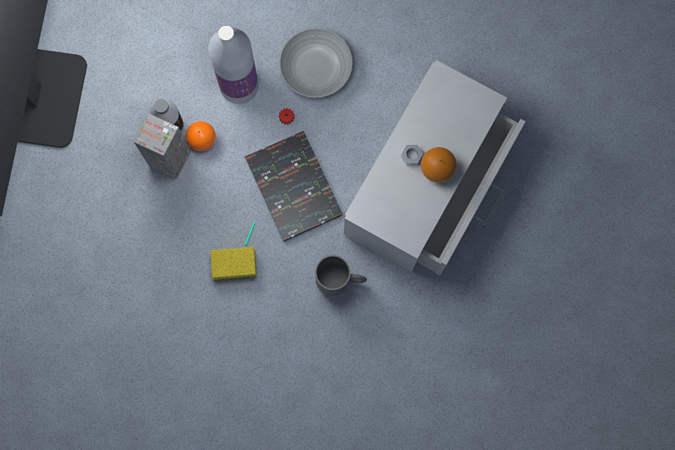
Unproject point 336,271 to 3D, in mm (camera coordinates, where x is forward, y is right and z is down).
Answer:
(2320, -2, 102)

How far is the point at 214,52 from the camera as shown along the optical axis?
2160mm

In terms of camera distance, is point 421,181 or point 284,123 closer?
point 421,181

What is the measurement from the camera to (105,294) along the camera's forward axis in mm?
2311

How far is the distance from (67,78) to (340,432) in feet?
3.266

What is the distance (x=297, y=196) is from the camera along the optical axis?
92.30 inches

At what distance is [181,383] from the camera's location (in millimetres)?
2272

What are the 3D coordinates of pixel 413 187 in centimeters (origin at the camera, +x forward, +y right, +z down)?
(219.3, 15.7, -7.7)

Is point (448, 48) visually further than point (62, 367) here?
Yes

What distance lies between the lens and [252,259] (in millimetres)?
2296

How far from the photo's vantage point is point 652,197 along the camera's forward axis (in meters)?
2.363

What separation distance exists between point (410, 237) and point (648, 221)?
0.569 meters

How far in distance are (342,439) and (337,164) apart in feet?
1.965

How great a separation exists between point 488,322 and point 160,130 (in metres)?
0.808

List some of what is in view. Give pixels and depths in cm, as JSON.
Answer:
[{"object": "bowl", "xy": [316, 62], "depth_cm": 241.9}, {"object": "book", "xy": [293, 185], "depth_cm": 234.9}]

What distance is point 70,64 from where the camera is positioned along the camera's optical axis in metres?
2.408

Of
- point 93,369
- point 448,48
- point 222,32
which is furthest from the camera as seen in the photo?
point 448,48

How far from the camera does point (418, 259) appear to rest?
2.283m
